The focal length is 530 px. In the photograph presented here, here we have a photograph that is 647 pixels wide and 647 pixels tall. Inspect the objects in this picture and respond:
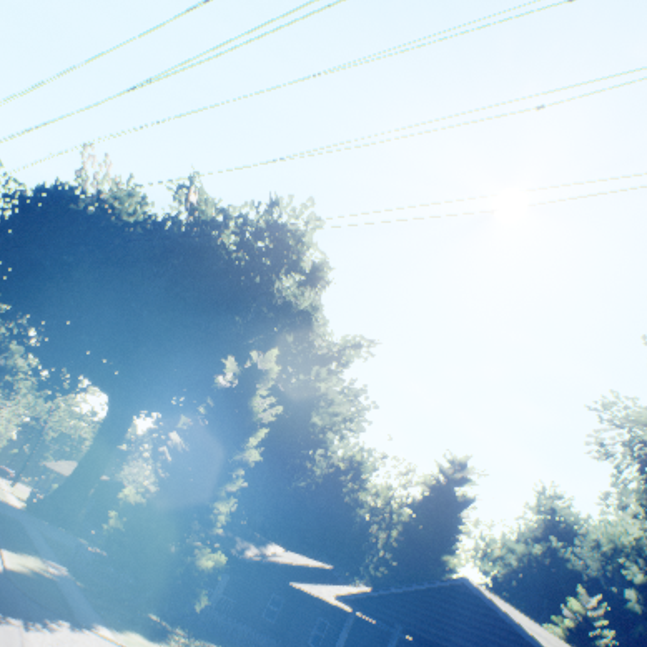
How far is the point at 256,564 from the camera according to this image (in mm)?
30717

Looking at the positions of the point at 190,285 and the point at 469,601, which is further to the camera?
the point at 190,285

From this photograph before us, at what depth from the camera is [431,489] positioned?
182 ft

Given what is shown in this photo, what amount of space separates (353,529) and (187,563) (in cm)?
3561

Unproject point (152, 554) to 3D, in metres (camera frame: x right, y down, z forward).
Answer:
(-7.07, 9.55, 20.02)

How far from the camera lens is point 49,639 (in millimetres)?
10764

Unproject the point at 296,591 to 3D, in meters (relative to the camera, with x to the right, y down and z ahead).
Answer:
(-1.73, 17.20, 31.92)

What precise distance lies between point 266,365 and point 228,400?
3.14m

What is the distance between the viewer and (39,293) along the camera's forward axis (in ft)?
130

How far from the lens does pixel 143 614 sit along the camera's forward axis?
21.4 m

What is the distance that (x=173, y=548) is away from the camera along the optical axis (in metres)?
22.7

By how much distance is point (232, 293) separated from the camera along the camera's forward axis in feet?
146

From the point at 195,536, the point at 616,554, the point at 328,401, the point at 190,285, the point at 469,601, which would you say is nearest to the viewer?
the point at 469,601

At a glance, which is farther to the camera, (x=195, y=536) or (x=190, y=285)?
(x=190, y=285)

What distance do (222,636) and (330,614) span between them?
6.74m

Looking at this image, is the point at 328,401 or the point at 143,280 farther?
the point at 328,401

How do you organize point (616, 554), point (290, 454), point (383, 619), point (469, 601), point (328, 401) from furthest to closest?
point (290, 454) > point (328, 401) > point (616, 554) > point (383, 619) > point (469, 601)

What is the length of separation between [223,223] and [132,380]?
21166 mm

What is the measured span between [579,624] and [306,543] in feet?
84.0

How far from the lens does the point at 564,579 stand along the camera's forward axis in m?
56.4

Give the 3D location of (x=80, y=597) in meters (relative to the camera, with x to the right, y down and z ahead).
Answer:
(-8.81, 9.95, 17.03)

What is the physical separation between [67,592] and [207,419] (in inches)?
409

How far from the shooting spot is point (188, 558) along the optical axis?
21569 millimetres
